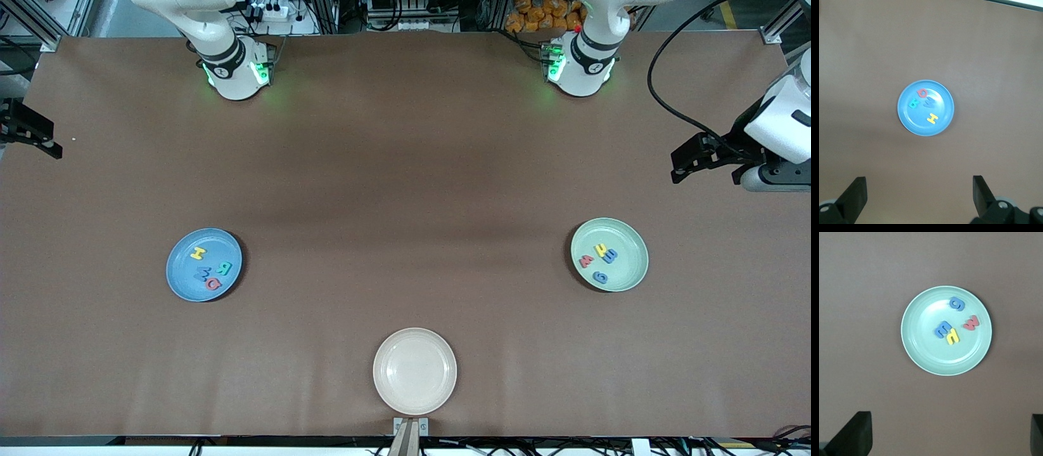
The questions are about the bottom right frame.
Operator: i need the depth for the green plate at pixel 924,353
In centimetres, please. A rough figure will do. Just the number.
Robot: 62
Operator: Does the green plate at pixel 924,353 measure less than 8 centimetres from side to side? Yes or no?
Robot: No.
